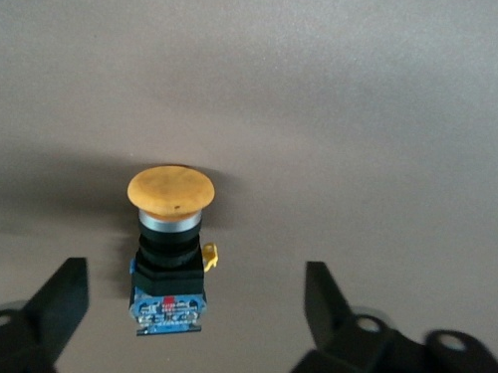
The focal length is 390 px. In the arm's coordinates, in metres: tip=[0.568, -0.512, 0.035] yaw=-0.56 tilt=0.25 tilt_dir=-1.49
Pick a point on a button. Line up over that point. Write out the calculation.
Button: pixel (170, 260)
Going straight down, the gripper lands at: (193, 264)
Gap right in the picture ~ -0.010 m
Gap up in the picture ~ 0.004 m
Picture right, in the arm's axes = (cos(yaw), sin(yaw)) = (cos(-0.56), sin(-0.56)) = (0.847, -0.531)
Picture up, in the arm's axes = (-sin(yaw), cos(yaw)) = (0.531, 0.847)
Move = gap right * picture right + gap up * picture up = -0.010 * (0.847, -0.531) + 0.004 * (0.531, 0.847) = (-0.006, 0.009) m
Goal = tip + move = (0.568, -0.512) + (-0.006, 0.009) = (0.562, -0.503) m
Length of the move = sqrt((-0.006)**2 + 0.009**2) = 0.011 m
Lined up before moving (within 0.02 m)? 0.011 < 0.02, so yes
